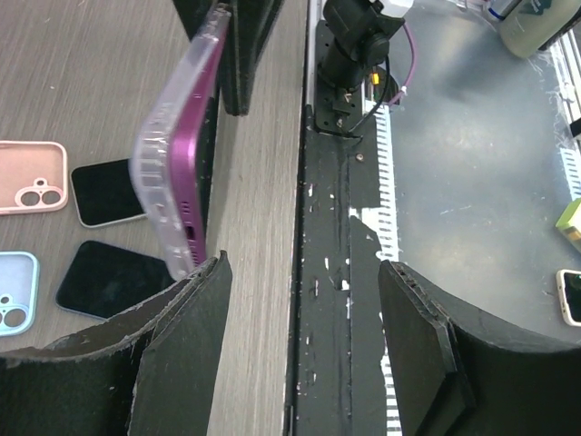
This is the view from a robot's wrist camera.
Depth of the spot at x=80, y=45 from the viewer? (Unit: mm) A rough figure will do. 484
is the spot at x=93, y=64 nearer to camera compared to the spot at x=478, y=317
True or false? False.
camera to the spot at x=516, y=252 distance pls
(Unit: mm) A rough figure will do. 546
